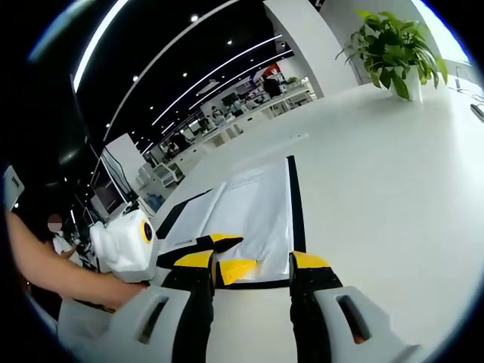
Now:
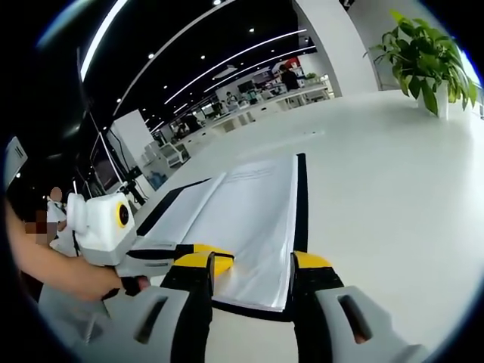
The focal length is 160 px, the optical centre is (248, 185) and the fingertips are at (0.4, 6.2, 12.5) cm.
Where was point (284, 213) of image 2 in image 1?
[282, 213]
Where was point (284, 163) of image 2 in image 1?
[277, 167]
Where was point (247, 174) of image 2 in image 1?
[246, 180]
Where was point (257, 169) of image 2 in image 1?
[254, 174]
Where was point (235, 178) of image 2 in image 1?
[235, 185]
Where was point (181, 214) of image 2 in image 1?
[191, 224]
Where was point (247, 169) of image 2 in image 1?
[245, 176]
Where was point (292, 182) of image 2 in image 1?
[285, 184]
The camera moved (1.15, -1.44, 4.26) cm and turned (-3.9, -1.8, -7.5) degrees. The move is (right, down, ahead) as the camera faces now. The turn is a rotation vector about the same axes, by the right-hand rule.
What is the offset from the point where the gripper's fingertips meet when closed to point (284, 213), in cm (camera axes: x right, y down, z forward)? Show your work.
In image 1: (282, 213)
Lens distortion: small
Without the rotation = (282, 213) rotated by (3.9, 1.8, 7.5) degrees = (284, 207)
Shift in y = 207 - 213 = -6 px, too small to triangulate
Depth by eye ≈ 20.3 cm
Right of the camera ≈ 4.7 cm
Down from the camera ≈ 3.7 cm
From the fingertips = (right, down, depth) - fingertips = (4.7, 3.7, 20.3) - (0.4, 6.2, 12.5) = (4.3, -2.5, 7.8) cm
Would the fingertips close on that exact spot? no
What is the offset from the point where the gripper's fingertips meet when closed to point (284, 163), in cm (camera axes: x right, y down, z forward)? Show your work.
In image 1: (277, 167)
Lens distortion: small
Without the rotation = (277, 167) rotated by (3.9, 1.8, 7.5) degrees = (285, 160)
Shift in y = 160 - 163 = -3 px, too small to triangulate
Depth by eye ≈ 32.7 cm
Right of the camera ≈ 7.6 cm
Down from the camera ≈ -4.5 cm
From the fingertips = (right, down, depth) - fingertips = (7.6, -4.5, 32.7) - (0.4, 6.2, 12.5) = (7.2, -10.7, 20.2) cm
Would the fingertips close on that exact spot? no
